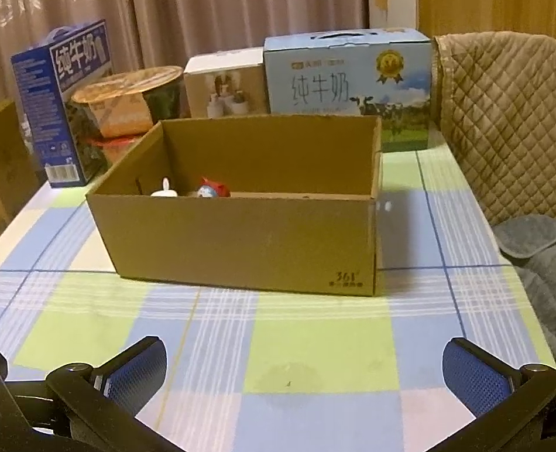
Operator: Report the depth value at the quilted chair at 523,125.
Robot: 766 millimeters
Operator: Is the grey towel at 555,277 in front of pixel 95,300, as seen from the camera? Return a boolean.
Robot: false
Operator: Which is nearer to us in this shot, pixel 310,333 or pixel 105,171?
Robot: pixel 310,333
Operator: Using depth, how far is the quilted chair at 523,125 from pixel 425,129?
Robot: 243 millimeters
Operator: what is distance between pixel 105,171 and the grey towel at 555,277
Robot: 924 millimeters
Operator: I'm trying to figure out if pixel 518,437 or pixel 425,129 is closer to the camera. Which?
Robot: pixel 518,437
